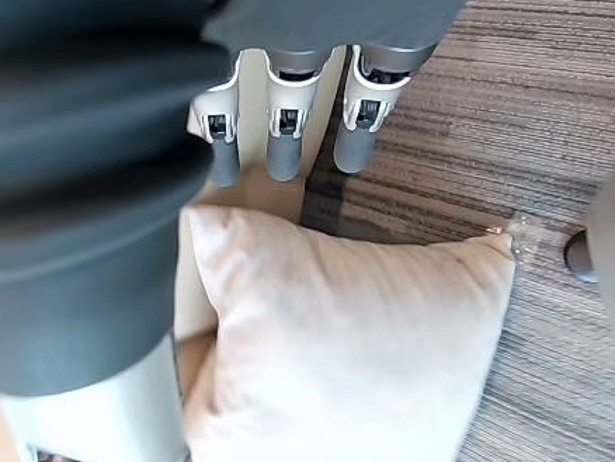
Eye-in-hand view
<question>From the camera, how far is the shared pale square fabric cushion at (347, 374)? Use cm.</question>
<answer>The depth is 40.8 centimeters.</answer>
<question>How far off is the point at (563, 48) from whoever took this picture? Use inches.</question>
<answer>Maybe 20.3 inches.</answer>
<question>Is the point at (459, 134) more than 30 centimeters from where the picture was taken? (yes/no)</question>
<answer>Yes</answer>
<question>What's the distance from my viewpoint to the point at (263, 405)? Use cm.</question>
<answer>Somewhere near 38.9 centimeters.</answer>
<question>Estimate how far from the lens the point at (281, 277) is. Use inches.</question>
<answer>Estimated at 15.3 inches.</answer>
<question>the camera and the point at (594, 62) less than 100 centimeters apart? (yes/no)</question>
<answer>Yes</answer>
